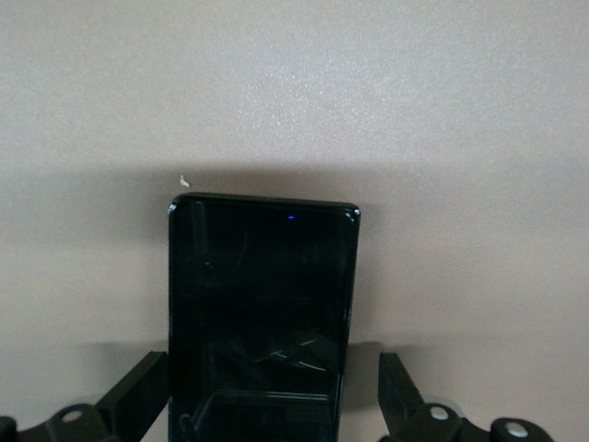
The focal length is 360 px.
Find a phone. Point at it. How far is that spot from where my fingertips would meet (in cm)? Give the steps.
Where the fingertips would meet: at (275, 360), depth ≈ 16.4 cm
Phone: at (262, 267), depth ≈ 13.1 cm
Ahead = object depth − fingertip depth = 13.1 − 16.4 = -3.3 cm
Right of the fingertips ≈ -0.2 cm
Down from the fingertips ≈ -4.7 cm
Straight-line distance = √(ahead² + right² + down²) = √((-3.3)² + (-0.2)² + (-4.7)²) = 5.7 cm
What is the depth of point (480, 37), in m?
0.129
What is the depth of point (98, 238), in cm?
14.2
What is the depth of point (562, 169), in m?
0.139
